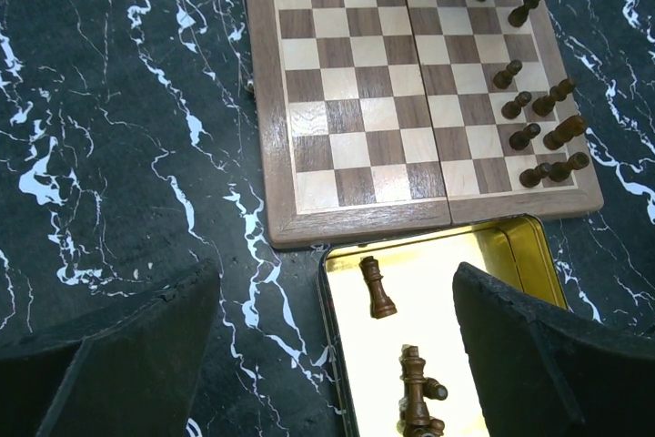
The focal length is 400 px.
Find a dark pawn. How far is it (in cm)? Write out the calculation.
Location: (520, 138)
Endpoints: (511, 145), (540, 128)
Apparent size = √((540 - 511)² + (145 - 128)²) = 34 px
Actual size ≈ 2.7 cm
Depth = focal length · actual size / apparent size = 400 · 2.7 / 34 = 31.8 cm
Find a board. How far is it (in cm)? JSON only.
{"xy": [389, 158], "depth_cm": 31.9}
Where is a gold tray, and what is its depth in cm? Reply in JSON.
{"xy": [502, 246], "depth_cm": 33.6}
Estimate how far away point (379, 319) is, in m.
0.296
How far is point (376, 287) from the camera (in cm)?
30.4
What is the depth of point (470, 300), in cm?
12.8
